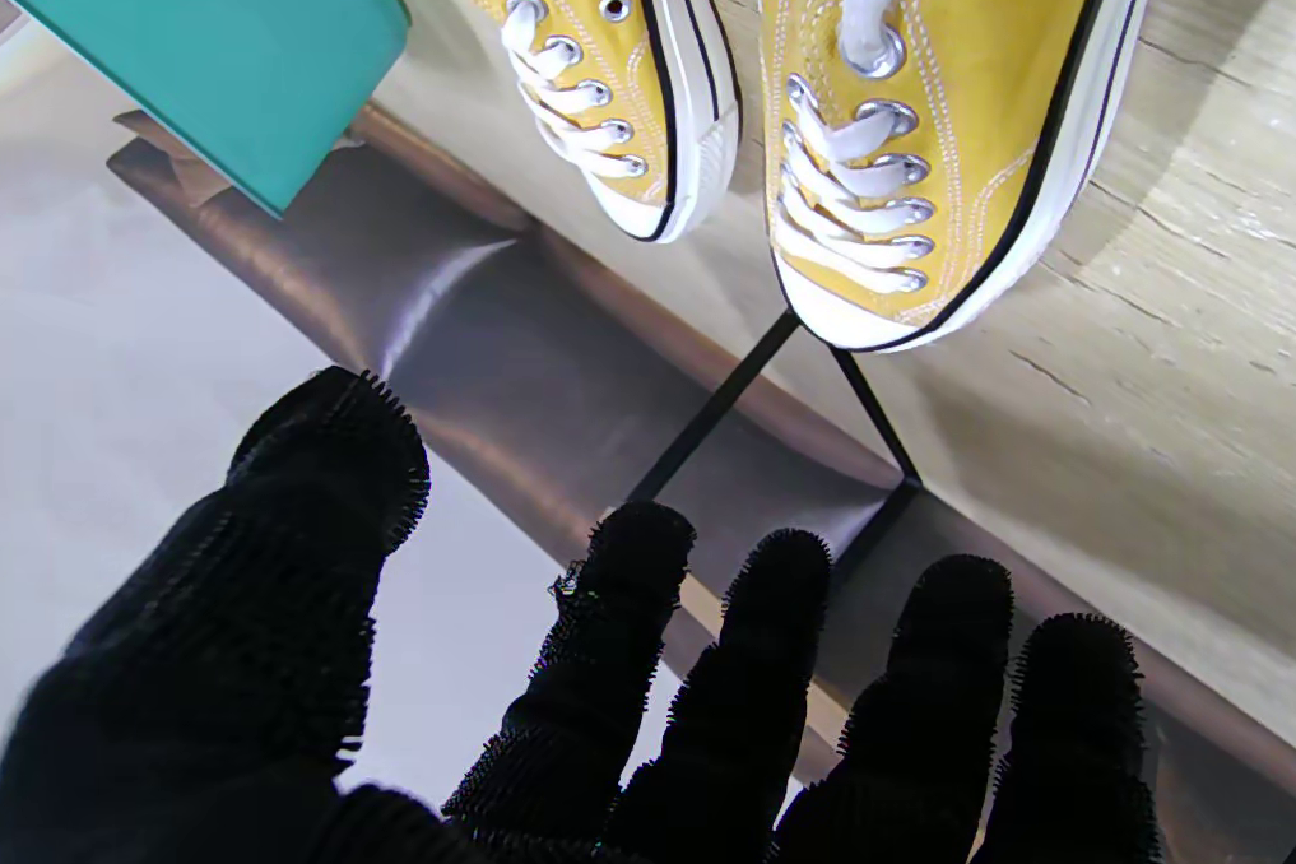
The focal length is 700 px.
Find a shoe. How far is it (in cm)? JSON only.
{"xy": [612, 32], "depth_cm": 20.6}
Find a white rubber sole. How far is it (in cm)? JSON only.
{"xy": [845, 325], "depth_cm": 23.1}
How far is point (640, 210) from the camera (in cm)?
29.3
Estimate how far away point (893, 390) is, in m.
0.394
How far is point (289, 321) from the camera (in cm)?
65.0
